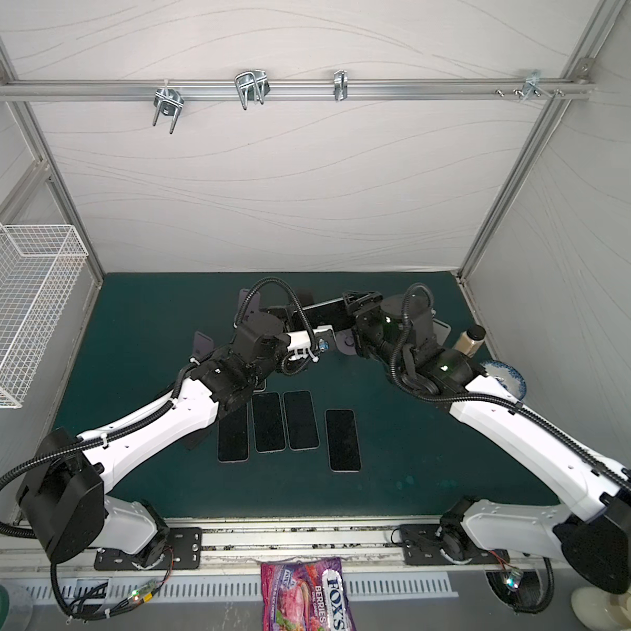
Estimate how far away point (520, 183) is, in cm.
100.3
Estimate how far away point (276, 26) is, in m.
0.76
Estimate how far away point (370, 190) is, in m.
1.04
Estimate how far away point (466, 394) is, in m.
0.51
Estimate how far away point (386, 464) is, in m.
0.86
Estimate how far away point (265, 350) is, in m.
0.59
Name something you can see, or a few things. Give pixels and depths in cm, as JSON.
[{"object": "right tilted black phone", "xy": [344, 450], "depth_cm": 87.4}, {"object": "far right landscape phone", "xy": [301, 421], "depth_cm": 91.7}, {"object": "front phone black landscape", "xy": [268, 417], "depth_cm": 93.0}, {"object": "metal ring hook", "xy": [341, 90], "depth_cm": 79.8}, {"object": "aluminium top crossbar", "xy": [489, 89], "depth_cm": 82.1}, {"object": "purple Fox's candy bag", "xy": [308, 594], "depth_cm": 68.6}]
